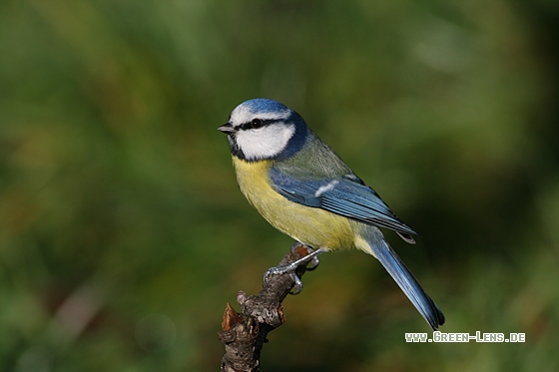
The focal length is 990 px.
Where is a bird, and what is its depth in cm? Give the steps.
Pixel: (314, 193)
Edges: (231, 114), (444, 319)
Apparent size = sqrt((444 - 231)^2 + (319 - 114)^2) = 296 px
Physical size: about 10.6 cm
Distance from the camera = focal length * physical size / apparent size = 990 * 10.6 / 296 = 35.5 cm
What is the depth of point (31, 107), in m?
0.393
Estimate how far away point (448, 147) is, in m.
0.412
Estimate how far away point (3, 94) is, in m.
0.402
